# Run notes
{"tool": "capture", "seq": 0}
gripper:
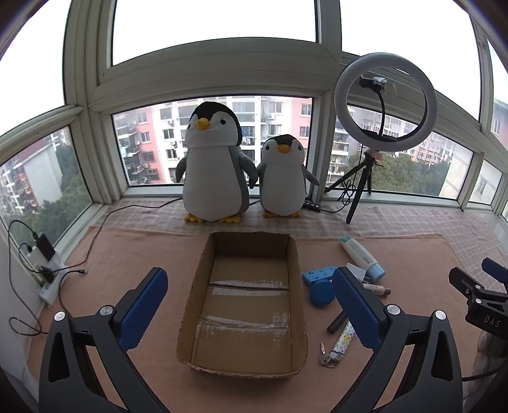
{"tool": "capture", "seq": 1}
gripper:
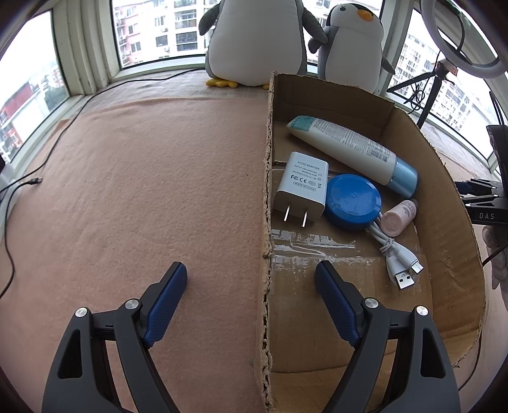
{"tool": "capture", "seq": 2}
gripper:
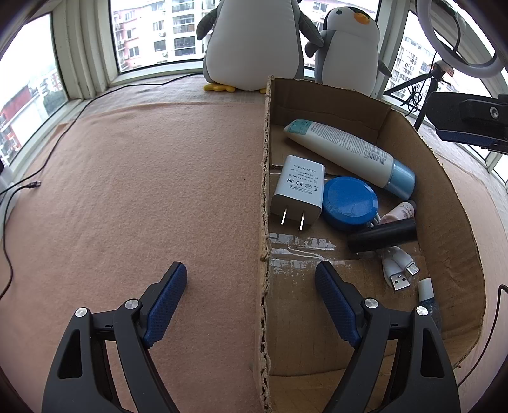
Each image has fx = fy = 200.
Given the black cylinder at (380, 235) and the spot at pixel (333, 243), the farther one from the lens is the spot at pixel (333, 243).
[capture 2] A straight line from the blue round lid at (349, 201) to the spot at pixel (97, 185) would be 237 millimeters long.
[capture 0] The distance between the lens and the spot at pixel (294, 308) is 281 millimeters.
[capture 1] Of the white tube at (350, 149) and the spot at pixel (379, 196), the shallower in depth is the spot at pixel (379, 196).
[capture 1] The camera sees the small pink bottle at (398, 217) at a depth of 113 millimeters.
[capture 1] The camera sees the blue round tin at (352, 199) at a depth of 132 millimeters.
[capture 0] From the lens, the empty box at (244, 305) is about 314 millimeters away.
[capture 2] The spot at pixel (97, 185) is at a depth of 157 millimeters.
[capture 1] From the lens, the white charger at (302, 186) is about 128 millimeters away.
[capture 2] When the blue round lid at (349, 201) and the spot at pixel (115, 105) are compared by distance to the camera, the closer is the blue round lid at (349, 201).
